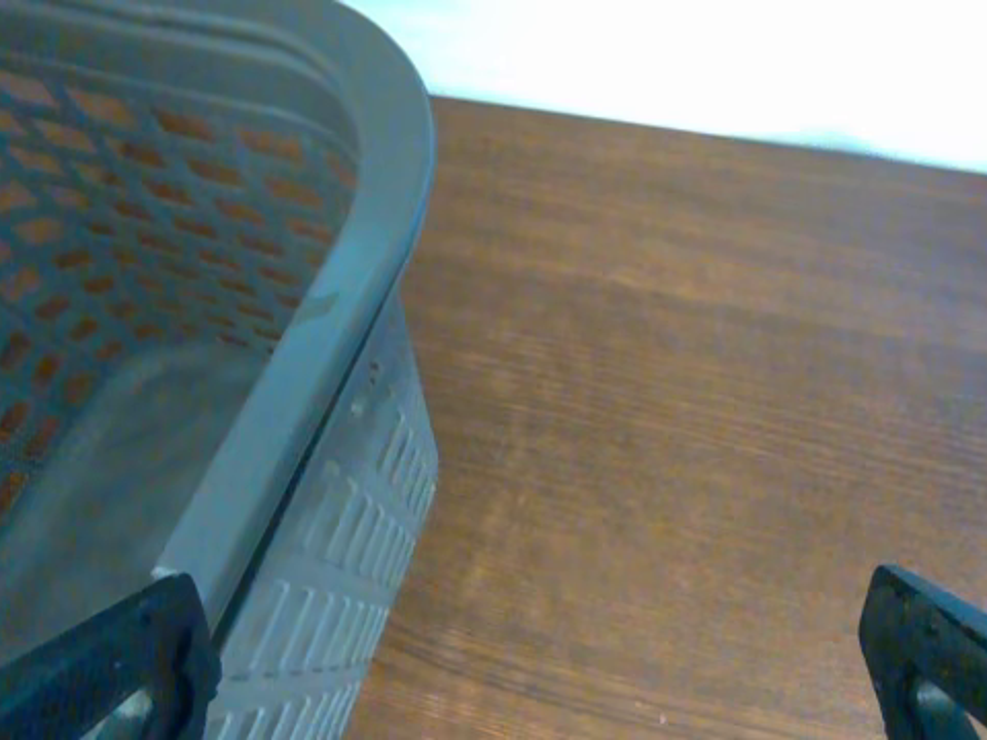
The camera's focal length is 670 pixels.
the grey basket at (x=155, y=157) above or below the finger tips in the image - above
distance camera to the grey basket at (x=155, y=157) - 0.267 m
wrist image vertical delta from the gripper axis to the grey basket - up: 0.033 m
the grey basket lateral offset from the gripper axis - left: 0.154 m
